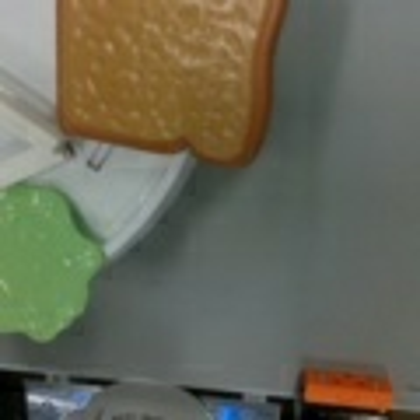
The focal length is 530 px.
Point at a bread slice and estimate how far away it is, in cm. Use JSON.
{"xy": [166, 75], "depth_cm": 19.2}
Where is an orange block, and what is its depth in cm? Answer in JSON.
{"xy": [344, 390], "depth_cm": 35.2}
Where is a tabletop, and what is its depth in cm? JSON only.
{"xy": [306, 246], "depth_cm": 32.7}
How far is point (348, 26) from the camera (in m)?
0.28
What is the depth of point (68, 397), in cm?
52.6
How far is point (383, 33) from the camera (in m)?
0.28
